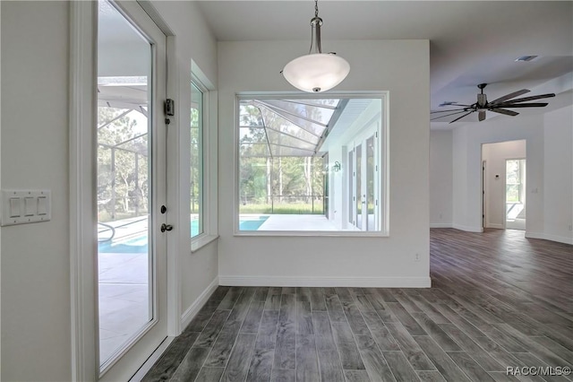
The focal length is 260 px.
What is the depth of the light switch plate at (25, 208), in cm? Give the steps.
Endpoints: (1, 208), (51, 208)
True span ≈ 18.5 cm
Span in the image = 51 - 1 = 50 px
Distance from the camera = focal length × true span / span in the image = 260 × 18.5 / 50 = 96.2 cm
